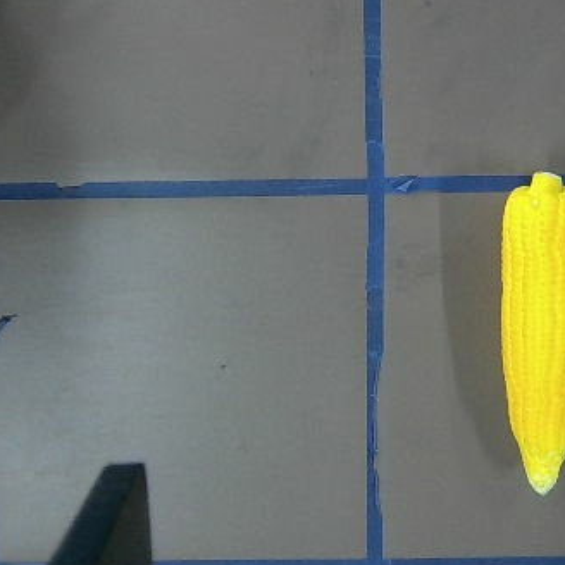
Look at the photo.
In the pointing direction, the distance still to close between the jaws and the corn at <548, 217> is 0.27 meters.
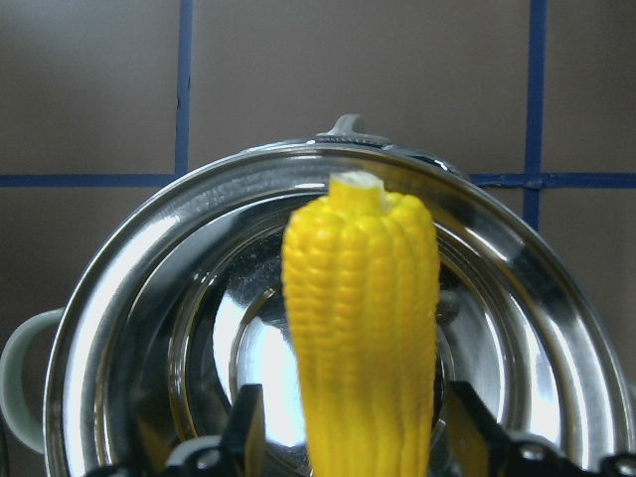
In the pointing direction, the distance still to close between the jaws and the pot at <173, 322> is 0.09 meters.
